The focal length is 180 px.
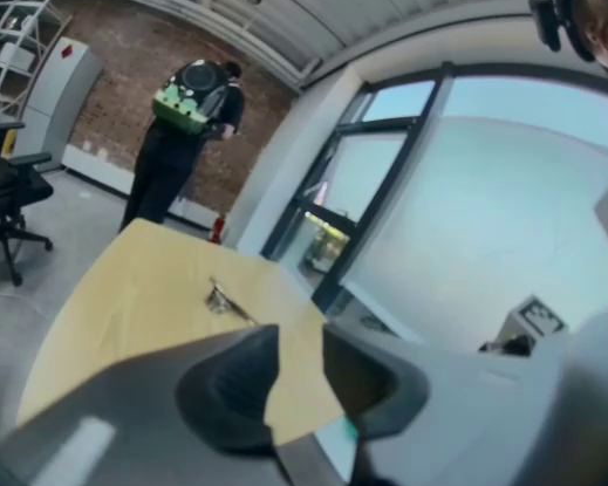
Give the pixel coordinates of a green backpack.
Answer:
(196, 114)

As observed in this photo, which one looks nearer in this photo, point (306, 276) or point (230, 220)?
point (306, 276)

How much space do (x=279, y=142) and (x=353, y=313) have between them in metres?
1.995

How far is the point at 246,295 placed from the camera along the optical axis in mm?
457

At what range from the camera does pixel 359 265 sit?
1.009m

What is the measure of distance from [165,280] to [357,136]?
5.747 ft

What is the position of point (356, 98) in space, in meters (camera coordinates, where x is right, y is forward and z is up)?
(0.570, 1.515, 1.529)

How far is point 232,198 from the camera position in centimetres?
249.2

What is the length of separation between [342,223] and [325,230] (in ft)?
1.247

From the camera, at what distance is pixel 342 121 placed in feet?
5.112

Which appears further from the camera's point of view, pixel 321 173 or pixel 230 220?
pixel 230 220

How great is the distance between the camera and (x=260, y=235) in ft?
5.673

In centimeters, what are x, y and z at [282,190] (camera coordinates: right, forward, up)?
(-20.2, 164.2, 50.8)

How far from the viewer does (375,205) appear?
945 millimetres

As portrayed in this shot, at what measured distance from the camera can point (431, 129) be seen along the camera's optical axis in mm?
860

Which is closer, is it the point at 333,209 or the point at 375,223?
the point at 375,223

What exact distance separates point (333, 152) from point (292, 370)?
70.14 inches

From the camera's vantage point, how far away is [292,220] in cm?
177.9
